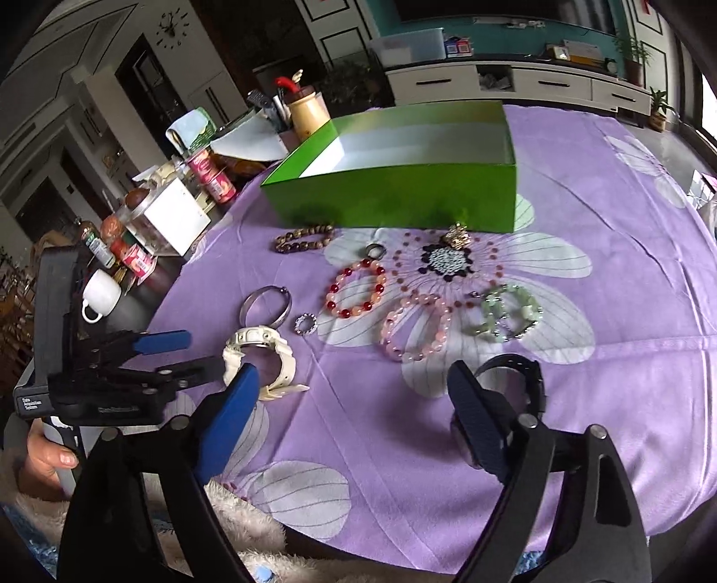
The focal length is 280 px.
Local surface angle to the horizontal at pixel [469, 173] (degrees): 89
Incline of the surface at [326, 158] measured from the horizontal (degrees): 88
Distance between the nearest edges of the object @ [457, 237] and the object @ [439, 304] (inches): 2.1
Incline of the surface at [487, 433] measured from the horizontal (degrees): 65
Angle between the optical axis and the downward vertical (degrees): 42
